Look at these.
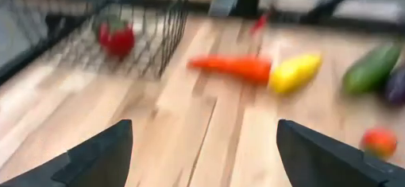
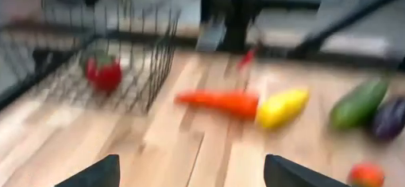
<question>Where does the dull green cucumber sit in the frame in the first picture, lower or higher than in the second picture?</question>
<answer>higher</answer>
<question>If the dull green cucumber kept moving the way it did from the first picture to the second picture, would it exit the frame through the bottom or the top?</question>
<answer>the bottom</answer>
